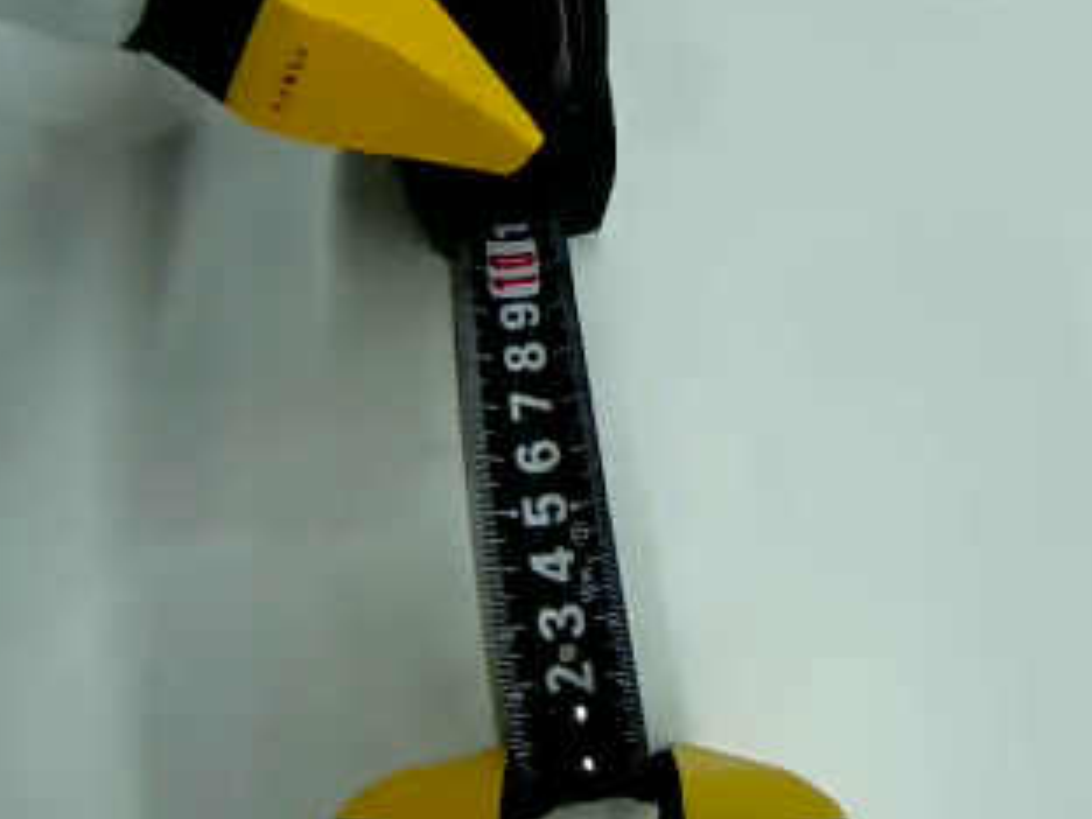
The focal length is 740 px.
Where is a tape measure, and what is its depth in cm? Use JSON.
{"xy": [561, 656], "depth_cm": 11.4}
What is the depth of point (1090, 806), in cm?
11.4
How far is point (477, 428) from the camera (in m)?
0.130
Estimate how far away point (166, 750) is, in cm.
12.6
